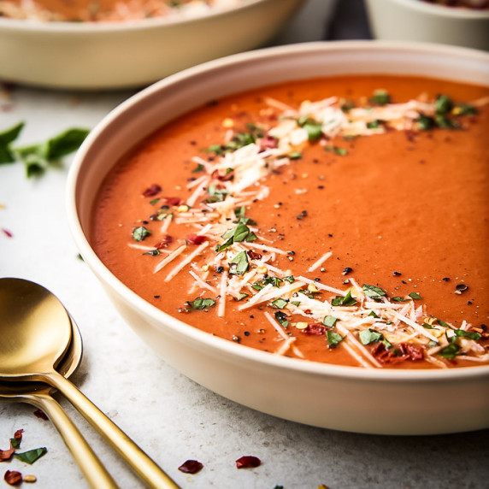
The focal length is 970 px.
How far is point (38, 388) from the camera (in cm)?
41.8
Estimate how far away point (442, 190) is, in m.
0.498
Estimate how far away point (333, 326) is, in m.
0.407
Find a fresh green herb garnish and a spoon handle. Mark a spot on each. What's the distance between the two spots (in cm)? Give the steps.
Fresh green herb garnish: at (31, 455), depth ≈ 40.4 cm
Spoon handle: at (73, 442), depth ≈ 38.5 cm
Gap in the image plane ≈ 2.3 cm
Depth gap = 40.4 − 38.5 = 1.9 cm
Total distance = √(gap in the image plane² + depth gap²) = √(2.3² + 1.9²) = 3.0 cm
